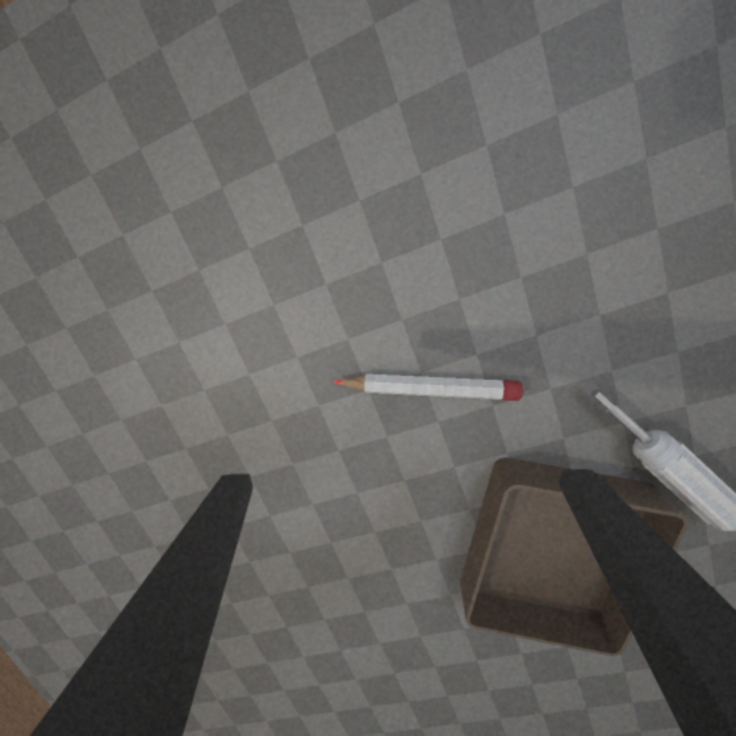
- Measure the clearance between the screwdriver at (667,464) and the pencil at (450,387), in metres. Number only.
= 0.030
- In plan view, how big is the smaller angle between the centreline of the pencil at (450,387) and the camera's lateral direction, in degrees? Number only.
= 1
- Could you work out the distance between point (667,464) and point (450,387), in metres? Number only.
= 0.103
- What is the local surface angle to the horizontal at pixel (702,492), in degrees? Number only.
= 7
